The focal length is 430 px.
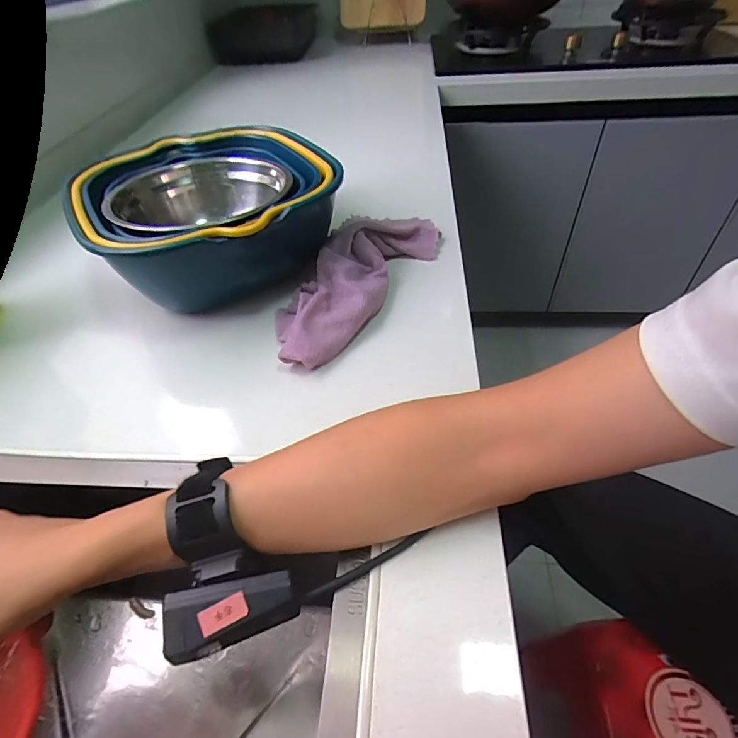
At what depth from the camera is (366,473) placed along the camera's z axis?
0.241 metres

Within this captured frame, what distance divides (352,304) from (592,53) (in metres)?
1.135

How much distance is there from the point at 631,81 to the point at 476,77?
0.357 m

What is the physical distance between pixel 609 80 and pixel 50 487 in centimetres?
130.3

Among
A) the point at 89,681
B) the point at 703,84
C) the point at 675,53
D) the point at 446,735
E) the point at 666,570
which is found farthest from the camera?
the point at 675,53

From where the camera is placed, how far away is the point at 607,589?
467 millimetres

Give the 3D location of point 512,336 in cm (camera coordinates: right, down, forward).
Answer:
(51.5, -11.6, 155.8)

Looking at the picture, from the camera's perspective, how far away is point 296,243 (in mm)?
440

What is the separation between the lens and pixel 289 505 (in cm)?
23.7

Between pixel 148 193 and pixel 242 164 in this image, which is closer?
pixel 148 193

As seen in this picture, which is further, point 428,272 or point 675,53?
point 675,53

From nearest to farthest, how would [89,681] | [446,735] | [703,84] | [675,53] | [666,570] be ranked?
[446,735] < [89,681] < [666,570] < [703,84] < [675,53]

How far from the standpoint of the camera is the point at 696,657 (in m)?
0.427

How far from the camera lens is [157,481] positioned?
0.305 meters

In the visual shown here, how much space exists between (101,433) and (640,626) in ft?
1.973

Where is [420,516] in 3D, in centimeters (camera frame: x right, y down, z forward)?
(2.9, 8.4, 24.7)

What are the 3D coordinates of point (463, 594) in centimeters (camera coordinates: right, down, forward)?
(5.3, 12.6, 24.3)

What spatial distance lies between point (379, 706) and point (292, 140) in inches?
19.77

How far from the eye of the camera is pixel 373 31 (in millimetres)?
1311

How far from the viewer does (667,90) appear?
1.015m

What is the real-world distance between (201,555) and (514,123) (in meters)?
1.168

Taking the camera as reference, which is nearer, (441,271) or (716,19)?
(441,271)

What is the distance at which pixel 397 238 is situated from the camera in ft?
1.547
